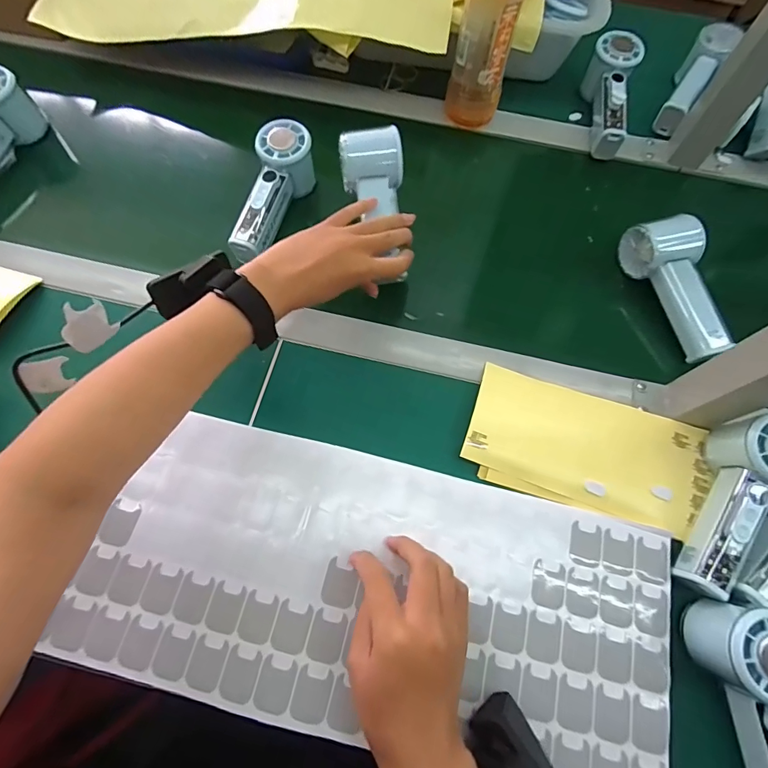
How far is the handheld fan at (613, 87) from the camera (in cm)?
54.0
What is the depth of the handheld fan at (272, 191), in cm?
45.5
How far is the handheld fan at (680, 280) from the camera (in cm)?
42.9
